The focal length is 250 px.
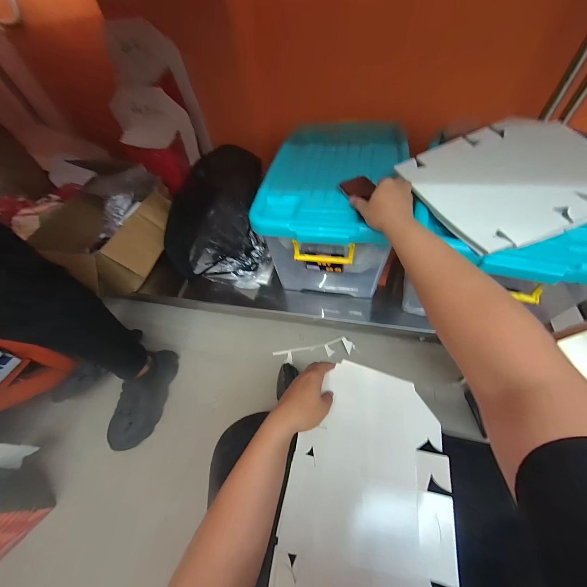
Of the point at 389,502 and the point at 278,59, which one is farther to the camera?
the point at 278,59

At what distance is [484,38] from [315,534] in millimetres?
1215

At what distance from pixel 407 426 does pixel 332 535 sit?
0.728 ft

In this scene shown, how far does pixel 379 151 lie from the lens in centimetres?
65.9

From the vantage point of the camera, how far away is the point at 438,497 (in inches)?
16.60

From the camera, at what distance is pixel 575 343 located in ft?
1.700

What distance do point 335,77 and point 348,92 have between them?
2.67 inches

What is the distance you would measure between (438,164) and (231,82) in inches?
30.41

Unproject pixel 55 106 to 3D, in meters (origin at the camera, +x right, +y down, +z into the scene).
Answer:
(-1.110, -0.873, 1.158)

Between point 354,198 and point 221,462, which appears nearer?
point 221,462

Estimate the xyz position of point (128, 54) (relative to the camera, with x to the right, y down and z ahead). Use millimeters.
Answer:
(-544, -788, 820)

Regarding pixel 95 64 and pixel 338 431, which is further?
pixel 95 64

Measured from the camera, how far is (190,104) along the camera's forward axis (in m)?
0.930

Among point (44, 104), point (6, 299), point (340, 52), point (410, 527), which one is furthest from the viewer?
point (44, 104)

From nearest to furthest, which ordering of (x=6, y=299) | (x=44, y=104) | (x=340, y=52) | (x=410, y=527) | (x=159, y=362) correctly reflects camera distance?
(x=410, y=527) < (x=6, y=299) < (x=159, y=362) < (x=340, y=52) < (x=44, y=104)

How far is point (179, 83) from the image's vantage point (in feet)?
2.913

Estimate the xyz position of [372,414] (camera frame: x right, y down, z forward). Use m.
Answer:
(0.155, 0.236, 0.484)

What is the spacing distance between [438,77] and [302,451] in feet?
3.625

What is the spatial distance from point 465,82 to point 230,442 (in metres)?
1.150

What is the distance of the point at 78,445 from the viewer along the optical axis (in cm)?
65.4

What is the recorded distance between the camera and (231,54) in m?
0.818

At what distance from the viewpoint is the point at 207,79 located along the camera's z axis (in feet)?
2.856

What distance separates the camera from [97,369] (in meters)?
0.691
